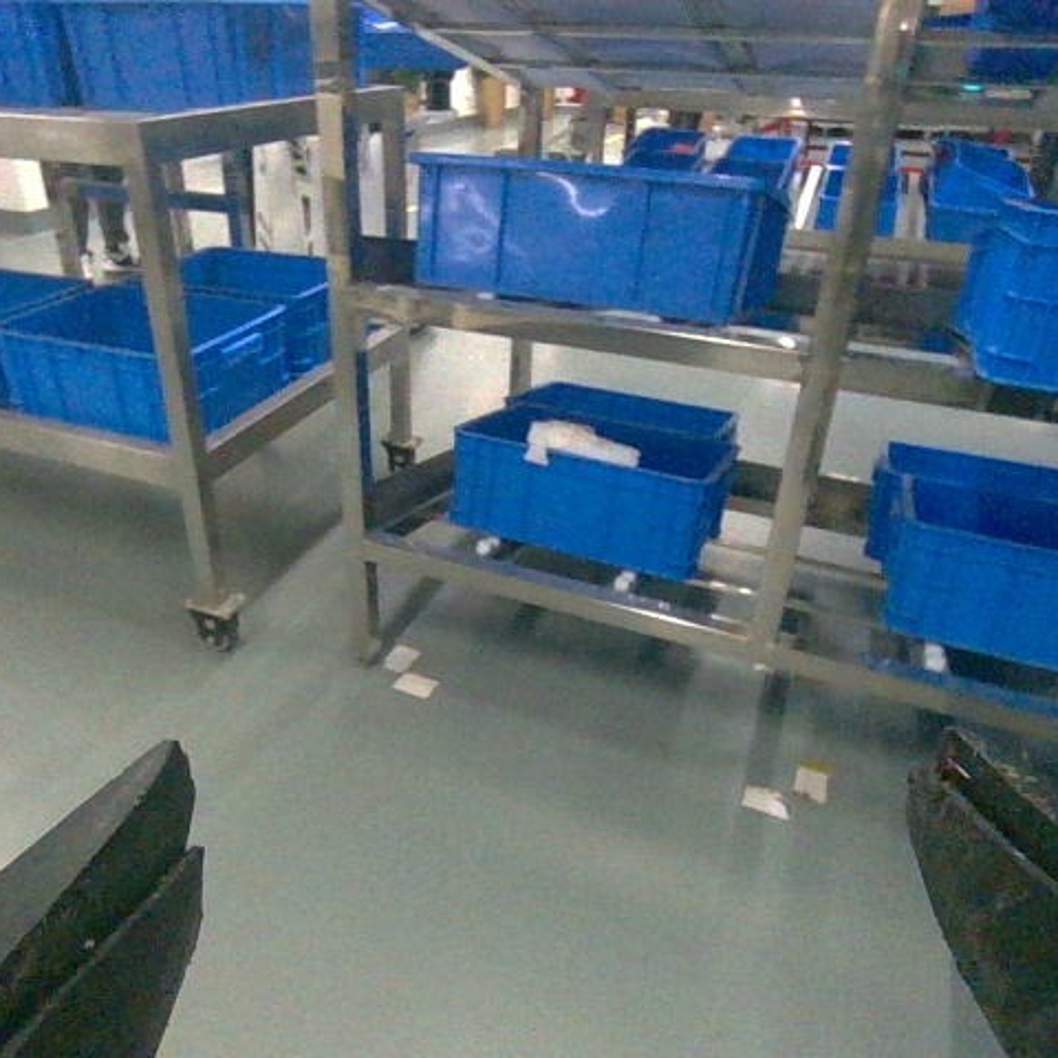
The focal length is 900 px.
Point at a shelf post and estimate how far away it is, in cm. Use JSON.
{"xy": [889, 71], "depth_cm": 91.3}
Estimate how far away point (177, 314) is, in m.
1.349
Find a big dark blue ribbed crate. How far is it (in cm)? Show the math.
Pixel: (605, 236)
Opposite edges: (422, 215), (778, 257)
Size in pixels = sqrt((778 - 422)**2 + (257 - 215)**2) = 358 px
Real size ~ 49.8 cm
Depth = focal length * real size / size in pixels = 900 * 49.8 / 358 = 125.2 cm
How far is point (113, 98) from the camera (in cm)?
155.6
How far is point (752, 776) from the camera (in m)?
1.410
